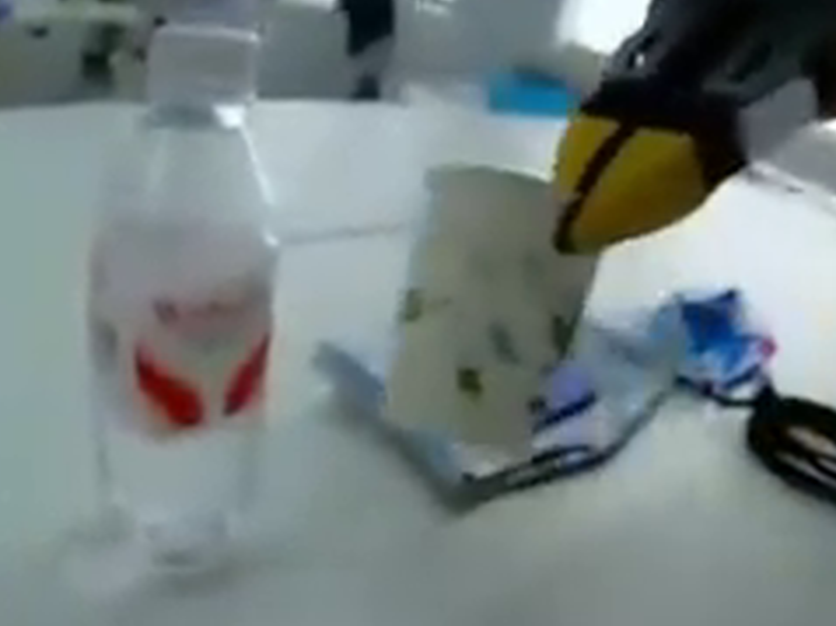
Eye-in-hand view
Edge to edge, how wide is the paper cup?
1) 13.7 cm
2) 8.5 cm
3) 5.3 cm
3
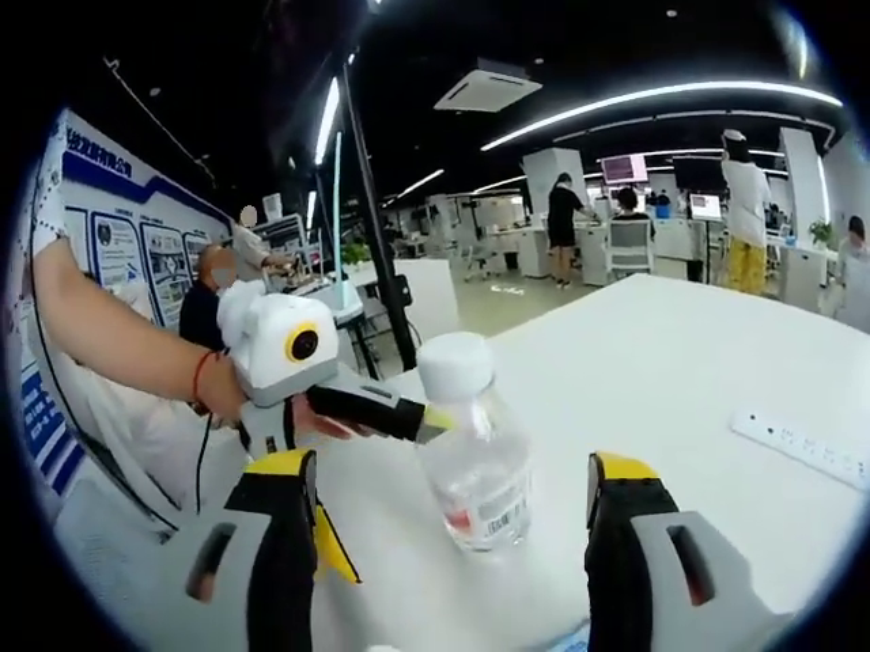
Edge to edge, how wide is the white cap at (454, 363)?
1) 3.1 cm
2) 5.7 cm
1
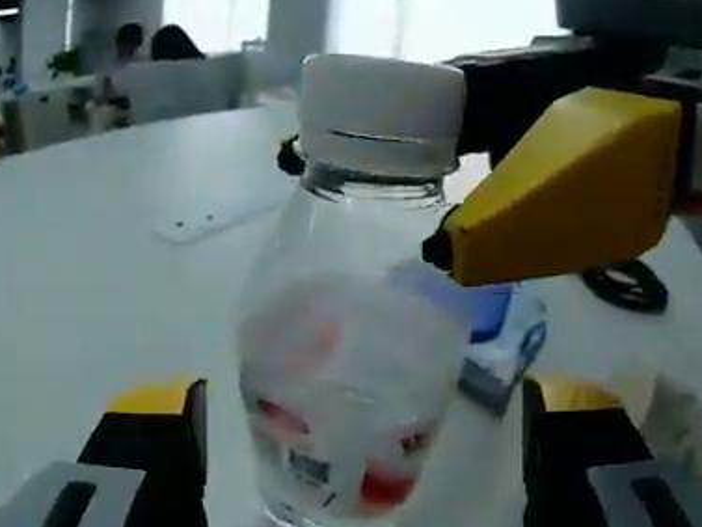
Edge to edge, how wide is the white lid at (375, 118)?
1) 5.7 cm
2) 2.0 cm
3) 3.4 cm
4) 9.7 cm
2
